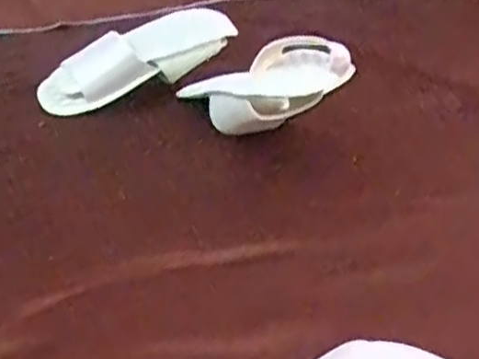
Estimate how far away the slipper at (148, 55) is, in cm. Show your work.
Edges: (36, 93), (235, 25)
Physical span across the view ≈ 22.6 cm
Apparent span = √((235 - 36)² + (93 - 25)²) = 210 px
Focal length ≈ 680 px
Distance from the camera = focal length × physical span / apparent span = 680 × 22.6 / 210 = 73.2 cm
